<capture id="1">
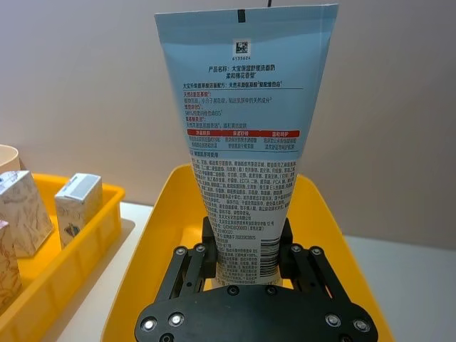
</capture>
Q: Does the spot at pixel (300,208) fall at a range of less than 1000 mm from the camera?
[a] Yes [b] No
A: a
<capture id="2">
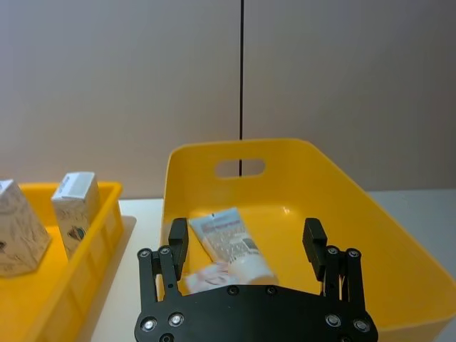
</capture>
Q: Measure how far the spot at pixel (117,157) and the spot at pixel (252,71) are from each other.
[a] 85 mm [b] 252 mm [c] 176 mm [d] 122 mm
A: b
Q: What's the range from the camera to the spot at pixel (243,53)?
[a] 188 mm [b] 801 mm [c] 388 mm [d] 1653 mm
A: c
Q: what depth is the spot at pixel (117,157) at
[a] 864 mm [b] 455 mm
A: b
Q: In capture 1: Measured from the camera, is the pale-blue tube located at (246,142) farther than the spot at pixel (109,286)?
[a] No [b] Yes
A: a
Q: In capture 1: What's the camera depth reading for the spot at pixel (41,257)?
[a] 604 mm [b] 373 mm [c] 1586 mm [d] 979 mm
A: b
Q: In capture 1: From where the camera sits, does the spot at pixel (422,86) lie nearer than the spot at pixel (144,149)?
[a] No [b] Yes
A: b
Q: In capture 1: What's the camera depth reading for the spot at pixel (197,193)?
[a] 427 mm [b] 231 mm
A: a
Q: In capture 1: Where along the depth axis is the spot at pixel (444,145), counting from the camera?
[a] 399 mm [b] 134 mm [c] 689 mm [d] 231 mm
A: a
